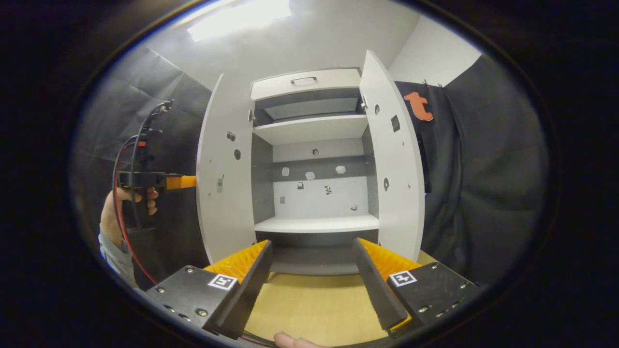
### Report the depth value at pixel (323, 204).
About 81.8 cm.

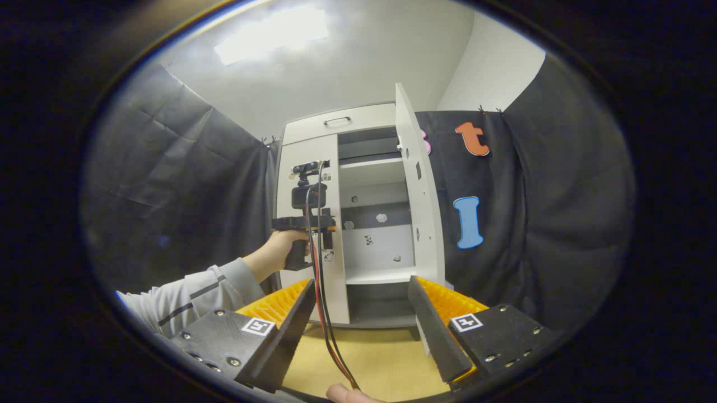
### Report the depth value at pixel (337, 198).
About 59.4 cm.

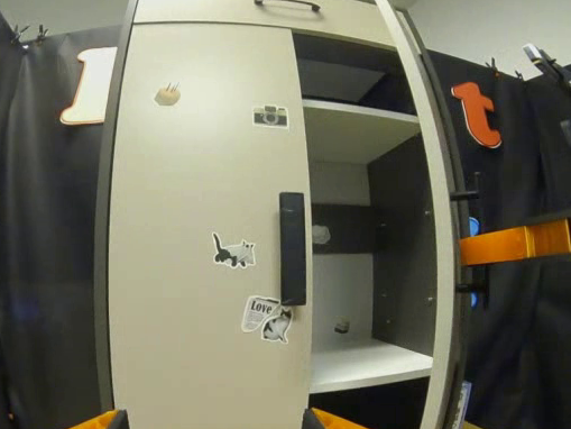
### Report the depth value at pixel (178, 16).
About 48.3 cm.

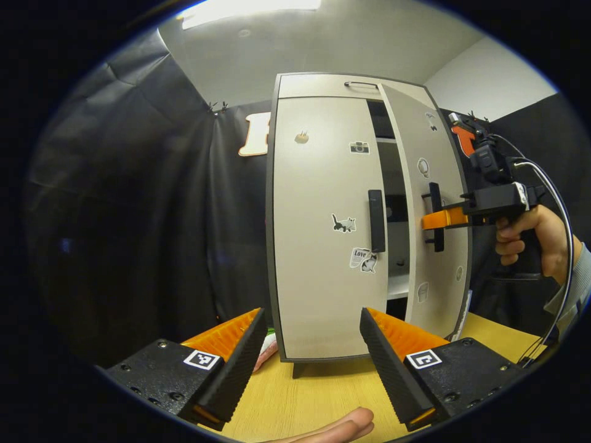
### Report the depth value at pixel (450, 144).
About 40.3 cm.

